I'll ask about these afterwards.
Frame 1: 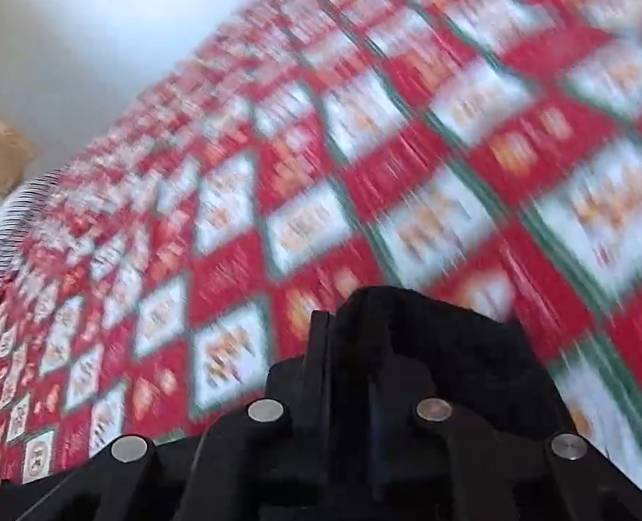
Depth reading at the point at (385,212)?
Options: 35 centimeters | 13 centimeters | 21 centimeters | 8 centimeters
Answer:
35 centimeters
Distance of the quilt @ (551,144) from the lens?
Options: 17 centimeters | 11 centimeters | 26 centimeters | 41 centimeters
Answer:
26 centimeters
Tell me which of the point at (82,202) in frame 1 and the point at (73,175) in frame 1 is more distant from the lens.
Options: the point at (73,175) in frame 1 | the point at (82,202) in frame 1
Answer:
the point at (73,175) in frame 1
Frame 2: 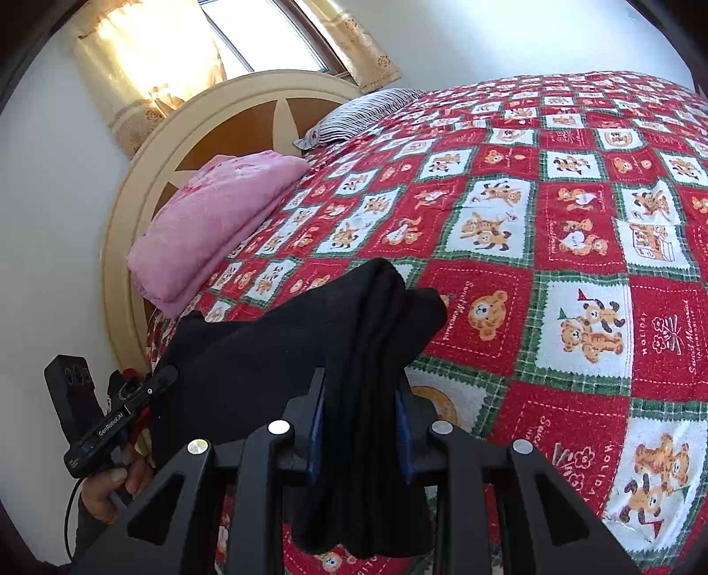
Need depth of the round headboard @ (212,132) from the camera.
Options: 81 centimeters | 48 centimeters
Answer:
81 centimeters
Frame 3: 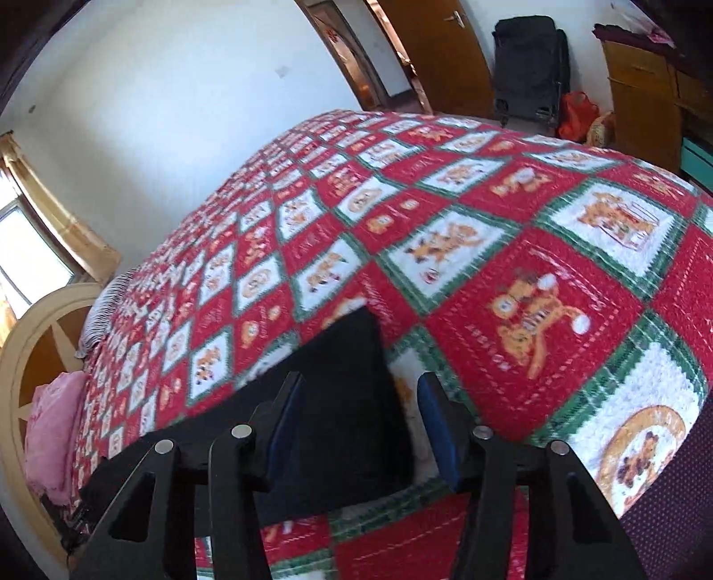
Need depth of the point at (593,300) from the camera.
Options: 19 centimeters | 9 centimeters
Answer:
9 centimeters
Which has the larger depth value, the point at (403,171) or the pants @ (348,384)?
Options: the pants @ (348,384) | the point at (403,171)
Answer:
the point at (403,171)
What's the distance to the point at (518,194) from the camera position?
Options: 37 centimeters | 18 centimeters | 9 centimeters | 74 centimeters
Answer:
18 centimeters
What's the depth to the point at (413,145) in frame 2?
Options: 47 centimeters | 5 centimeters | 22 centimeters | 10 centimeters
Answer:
47 centimeters
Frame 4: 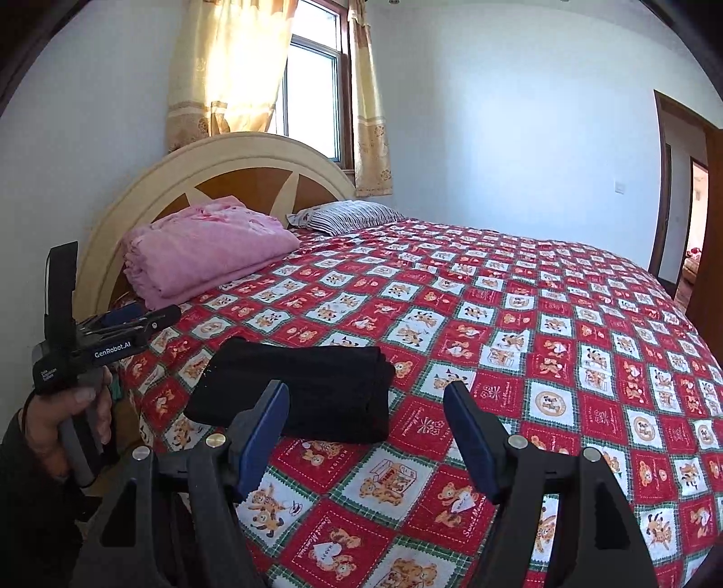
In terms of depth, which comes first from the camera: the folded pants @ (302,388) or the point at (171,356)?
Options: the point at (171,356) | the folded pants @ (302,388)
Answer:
the folded pants @ (302,388)
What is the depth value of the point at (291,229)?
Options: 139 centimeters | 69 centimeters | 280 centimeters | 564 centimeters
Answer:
139 centimeters
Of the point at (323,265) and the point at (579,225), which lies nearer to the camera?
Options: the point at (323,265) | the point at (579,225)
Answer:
the point at (323,265)
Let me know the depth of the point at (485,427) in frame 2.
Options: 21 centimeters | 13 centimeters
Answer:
13 centimeters
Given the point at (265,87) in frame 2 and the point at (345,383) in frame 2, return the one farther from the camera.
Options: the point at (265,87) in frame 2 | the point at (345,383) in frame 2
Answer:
the point at (265,87) in frame 2
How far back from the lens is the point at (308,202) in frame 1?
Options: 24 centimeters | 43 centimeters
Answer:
43 centimeters
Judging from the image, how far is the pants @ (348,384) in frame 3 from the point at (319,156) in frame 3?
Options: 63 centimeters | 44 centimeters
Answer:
63 centimeters
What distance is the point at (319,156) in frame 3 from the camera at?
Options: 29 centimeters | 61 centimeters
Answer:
61 centimeters
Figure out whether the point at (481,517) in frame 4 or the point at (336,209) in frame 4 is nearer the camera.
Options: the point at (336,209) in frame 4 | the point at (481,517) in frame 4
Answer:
the point at (481,517) in frame 4
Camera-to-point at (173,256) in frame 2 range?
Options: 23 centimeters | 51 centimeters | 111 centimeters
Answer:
51 centimeters
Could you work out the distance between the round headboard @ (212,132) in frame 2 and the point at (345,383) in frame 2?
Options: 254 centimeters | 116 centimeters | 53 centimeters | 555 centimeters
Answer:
116 centimeters
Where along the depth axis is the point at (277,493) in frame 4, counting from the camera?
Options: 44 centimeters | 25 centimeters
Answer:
25 centimeters
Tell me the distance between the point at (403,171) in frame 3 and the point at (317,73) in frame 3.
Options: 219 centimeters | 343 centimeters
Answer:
219 centimeters
